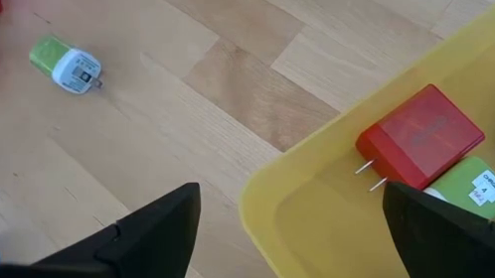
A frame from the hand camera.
Input: If you counted objects on each side of the photo's vertical midline, which side's count, left or right, would include the red charger near <416, 142>?
Output: Right
Input: Which side should I shove the red charger near <416, 142> from, right or left, so it slides out of the frame across the more distant side edge?
Output: Right
